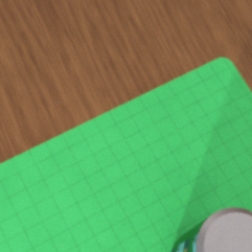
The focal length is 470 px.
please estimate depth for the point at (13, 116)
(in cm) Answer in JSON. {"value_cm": 45.5}
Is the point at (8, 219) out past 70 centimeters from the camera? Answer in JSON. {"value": false}
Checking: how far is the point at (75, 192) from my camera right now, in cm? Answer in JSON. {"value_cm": 43.3}
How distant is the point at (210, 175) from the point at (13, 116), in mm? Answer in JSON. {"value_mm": 197}
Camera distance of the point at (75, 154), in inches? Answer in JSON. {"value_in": 17.5}
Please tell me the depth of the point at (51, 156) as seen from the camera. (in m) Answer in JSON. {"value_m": 0.444}
